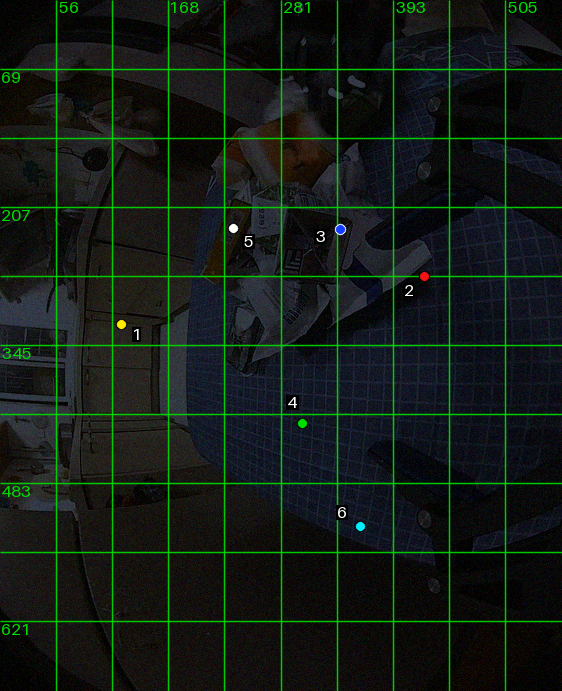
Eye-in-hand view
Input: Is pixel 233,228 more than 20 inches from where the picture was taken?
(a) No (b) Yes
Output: a
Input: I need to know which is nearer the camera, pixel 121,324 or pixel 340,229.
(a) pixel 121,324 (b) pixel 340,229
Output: b
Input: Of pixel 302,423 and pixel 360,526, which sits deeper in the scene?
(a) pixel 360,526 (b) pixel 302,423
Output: b
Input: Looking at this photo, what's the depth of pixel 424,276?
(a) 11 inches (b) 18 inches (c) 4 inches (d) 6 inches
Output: d
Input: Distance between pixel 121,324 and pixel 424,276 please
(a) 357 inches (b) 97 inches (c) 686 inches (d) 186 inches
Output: b
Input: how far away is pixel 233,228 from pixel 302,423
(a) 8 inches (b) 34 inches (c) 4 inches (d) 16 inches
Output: a
